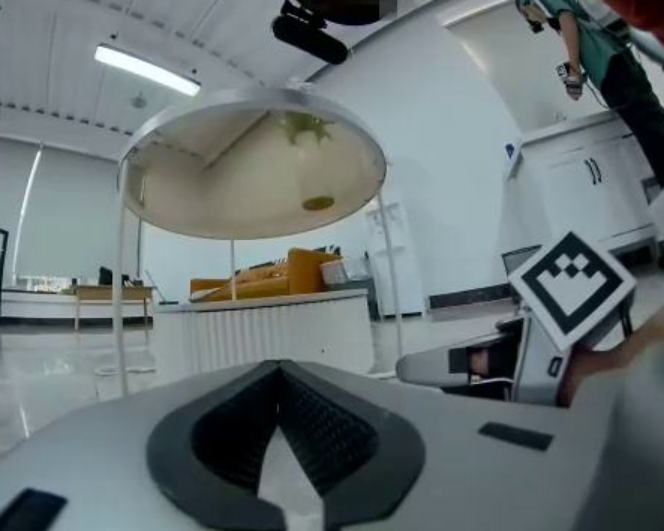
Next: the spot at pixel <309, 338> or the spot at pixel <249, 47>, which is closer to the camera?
Looks like the spot at pixel <309, 338>.
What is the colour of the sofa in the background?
Orange-yellow
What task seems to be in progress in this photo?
Someone appears to be operating hand-held grippers near a round table, although the exact task is unclear.
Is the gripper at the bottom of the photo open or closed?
The gripper appears closed, with the tips of its dark jaws meeting.
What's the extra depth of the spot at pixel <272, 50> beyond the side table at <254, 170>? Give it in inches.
It's 56 in deeper.
